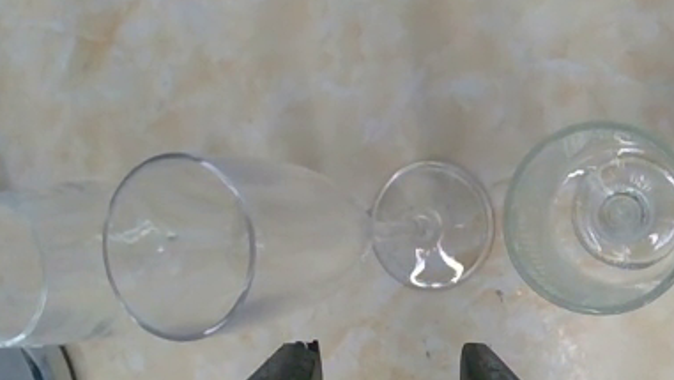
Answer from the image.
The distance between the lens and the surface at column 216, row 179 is 8.4 in.
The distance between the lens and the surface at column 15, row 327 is 11.5 in.
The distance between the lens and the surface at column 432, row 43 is 16.0 in.
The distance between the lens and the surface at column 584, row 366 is 14.4 in.
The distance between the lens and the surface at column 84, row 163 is 20.3 in.
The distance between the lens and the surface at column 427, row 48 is 16.1 in.
